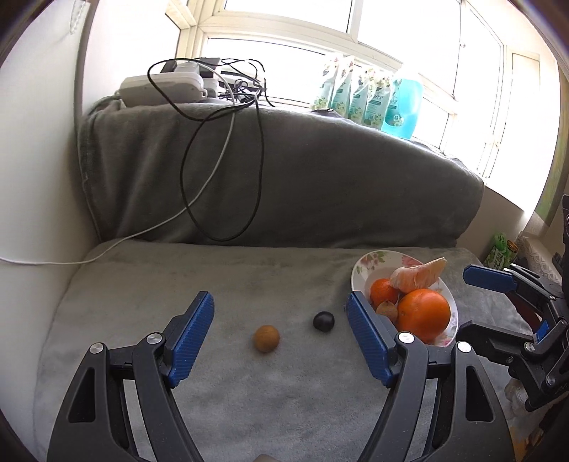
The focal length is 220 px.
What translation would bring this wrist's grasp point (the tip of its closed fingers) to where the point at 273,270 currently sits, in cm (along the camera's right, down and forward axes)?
(-0.9, 1.1, 15.8)

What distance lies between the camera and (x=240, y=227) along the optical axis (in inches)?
12.79

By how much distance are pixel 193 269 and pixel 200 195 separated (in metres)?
0.10

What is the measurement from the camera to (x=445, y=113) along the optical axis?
3.223 feet

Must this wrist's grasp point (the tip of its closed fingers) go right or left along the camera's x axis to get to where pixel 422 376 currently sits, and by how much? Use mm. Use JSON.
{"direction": "right", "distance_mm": 47}

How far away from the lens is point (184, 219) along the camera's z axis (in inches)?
11.82

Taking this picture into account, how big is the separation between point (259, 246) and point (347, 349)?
20.9cm

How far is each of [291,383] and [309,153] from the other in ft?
0.89

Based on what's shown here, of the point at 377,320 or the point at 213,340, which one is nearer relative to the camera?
the point at 377,320

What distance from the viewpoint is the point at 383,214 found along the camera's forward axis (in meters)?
0.36

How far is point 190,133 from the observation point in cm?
22.6

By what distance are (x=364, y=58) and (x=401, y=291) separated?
1097 mm

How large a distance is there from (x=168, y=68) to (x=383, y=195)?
40.0 centimetres

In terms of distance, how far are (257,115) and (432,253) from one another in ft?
1.42

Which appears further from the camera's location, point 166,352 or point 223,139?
point 223,139

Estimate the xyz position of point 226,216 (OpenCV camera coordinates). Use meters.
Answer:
(-0.077, -0.028, 0.309)

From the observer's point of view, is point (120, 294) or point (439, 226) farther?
point (439, 226)

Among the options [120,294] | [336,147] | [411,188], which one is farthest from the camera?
[411,188]

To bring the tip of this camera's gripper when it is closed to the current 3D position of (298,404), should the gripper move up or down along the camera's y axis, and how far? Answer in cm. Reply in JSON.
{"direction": "down", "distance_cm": 11.8}

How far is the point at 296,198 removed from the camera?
31.2cm

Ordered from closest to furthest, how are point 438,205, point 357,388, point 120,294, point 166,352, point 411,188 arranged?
1. point 166,352
2. point 357,388
3. point 120,294
4. point 411,188
5. point 438,205

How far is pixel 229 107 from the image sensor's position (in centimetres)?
21.8

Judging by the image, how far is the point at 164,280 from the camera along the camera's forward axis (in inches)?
9.45

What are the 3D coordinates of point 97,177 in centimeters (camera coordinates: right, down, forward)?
(-25.2, -8.1, 21.5)

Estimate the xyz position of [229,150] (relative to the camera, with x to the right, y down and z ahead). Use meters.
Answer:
(-0.062, -0.106, 0.252)

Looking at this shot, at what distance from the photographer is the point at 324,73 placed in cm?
54.3

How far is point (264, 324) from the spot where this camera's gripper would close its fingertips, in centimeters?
11.2
